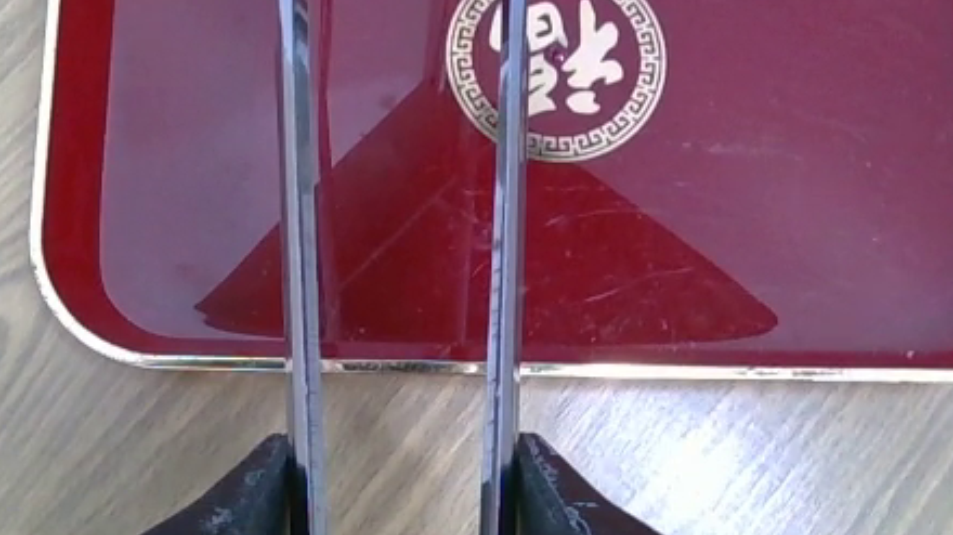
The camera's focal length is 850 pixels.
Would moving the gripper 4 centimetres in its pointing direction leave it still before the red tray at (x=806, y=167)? Yes.
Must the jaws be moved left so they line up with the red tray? No.
